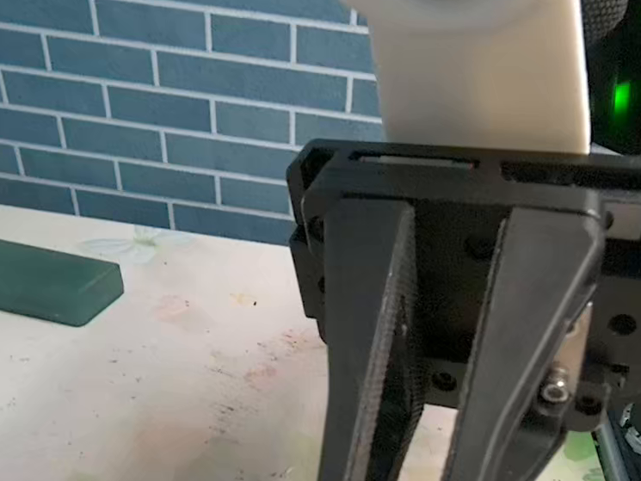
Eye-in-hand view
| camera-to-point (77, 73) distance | 71.8 centimetres |
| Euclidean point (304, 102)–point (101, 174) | 27.1 centimetres |
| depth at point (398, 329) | 11.9 centimetres |
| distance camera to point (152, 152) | 73.5 centimetres |
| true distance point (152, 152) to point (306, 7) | 24.4 centimetres |
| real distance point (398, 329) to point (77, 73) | 68.6 centimetres |
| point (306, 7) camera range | 63.5 centimetres |
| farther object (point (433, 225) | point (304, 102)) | Point (304, 102) |
